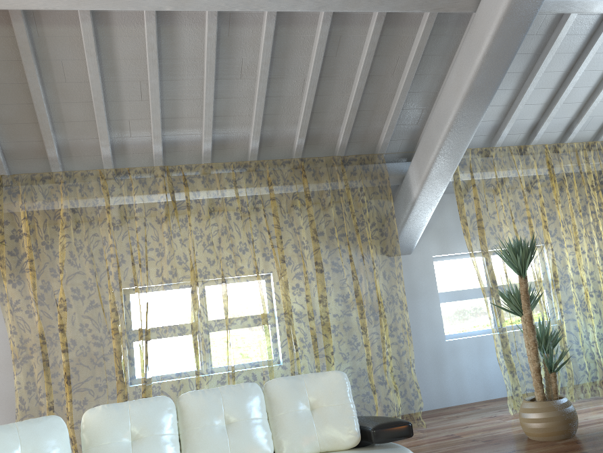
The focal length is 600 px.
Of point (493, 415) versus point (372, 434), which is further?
point (493, 415)

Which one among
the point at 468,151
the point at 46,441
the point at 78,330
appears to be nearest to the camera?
the point at 46,441

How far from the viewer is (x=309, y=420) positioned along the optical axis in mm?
3287

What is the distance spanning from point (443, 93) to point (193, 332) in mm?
11294

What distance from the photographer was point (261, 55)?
4.61 metres

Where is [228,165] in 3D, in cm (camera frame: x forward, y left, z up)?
(1134, 138, 115)

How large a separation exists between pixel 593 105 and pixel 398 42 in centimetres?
241

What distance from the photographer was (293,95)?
5.10 m

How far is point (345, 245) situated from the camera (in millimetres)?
11409

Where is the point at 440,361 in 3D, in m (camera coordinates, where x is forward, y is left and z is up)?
(6.45, -1.49, -1.45)

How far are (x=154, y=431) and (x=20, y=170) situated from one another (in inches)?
120

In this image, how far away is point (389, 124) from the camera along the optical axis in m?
5.56

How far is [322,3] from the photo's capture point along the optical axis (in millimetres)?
4107

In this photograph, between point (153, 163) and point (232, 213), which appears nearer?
point (153, 163)

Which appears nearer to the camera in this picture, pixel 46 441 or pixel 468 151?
pixel 46 441

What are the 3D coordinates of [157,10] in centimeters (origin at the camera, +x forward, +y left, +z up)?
(389, 94, 141)

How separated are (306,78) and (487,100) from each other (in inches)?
58.2

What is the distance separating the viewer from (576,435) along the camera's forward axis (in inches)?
178

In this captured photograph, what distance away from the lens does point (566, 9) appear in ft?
15.1

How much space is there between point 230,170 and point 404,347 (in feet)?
15.0

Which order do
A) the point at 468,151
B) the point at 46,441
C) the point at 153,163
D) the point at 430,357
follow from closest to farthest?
the point at 46,441 → the point at 153,163 → the point at 430,357 → the point at 468,151

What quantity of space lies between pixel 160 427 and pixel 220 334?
25.6 ft

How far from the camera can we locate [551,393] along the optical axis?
4.62m
